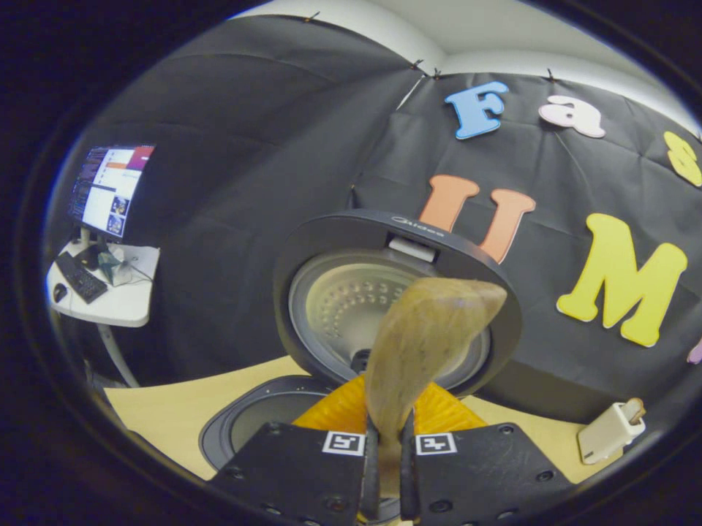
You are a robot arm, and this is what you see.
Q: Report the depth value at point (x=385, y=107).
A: About 959 mm from the camera.
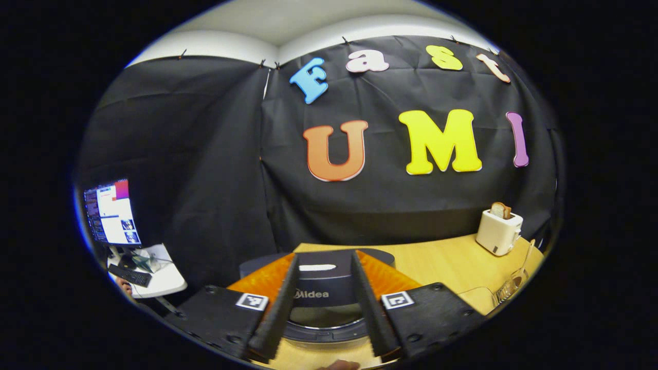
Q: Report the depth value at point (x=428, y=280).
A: About 347 mm from the camera.
